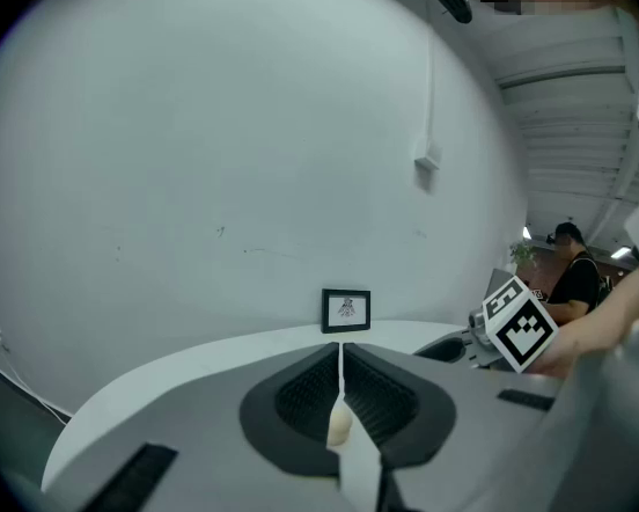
Compare the depth of pixel (x=236, y=173) and pixel (x=301, y=241). Which is farther? -> Pixel (x=301, y=241).
I'm wondering how far pixel (x=465, y=190) is from pixel (x=255, y=261). Report lengths in inches. Roughly is fine. -> Approx. 35 in.
Let me know the depth of pixel (x=255, y=261). Report lengths in inches. Roughly is fine. -> Approx. 15 in.
